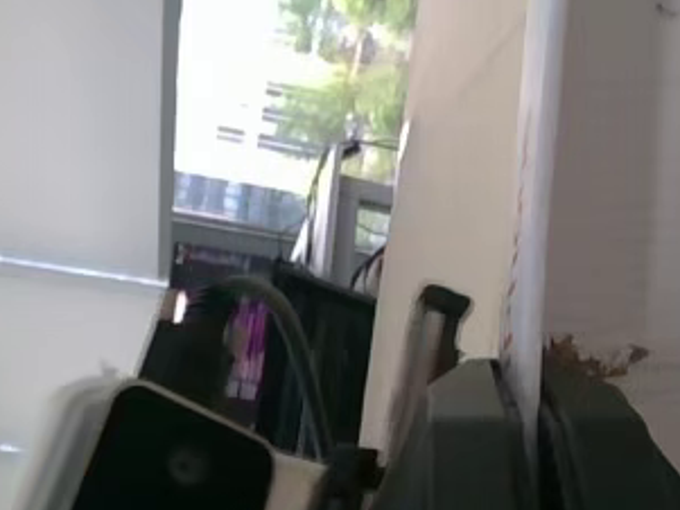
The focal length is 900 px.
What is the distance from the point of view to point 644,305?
0.110 m

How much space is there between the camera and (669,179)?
114mm

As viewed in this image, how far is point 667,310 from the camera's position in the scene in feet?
0.363

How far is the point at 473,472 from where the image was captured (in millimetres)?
69

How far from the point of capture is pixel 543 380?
0.083m

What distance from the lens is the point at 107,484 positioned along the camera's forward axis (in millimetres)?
178

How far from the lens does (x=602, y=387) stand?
0.082m

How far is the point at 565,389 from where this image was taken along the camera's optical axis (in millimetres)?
81

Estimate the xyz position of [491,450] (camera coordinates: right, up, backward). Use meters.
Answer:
(0.012, -0.016, -0.071)

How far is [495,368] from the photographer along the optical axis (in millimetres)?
89
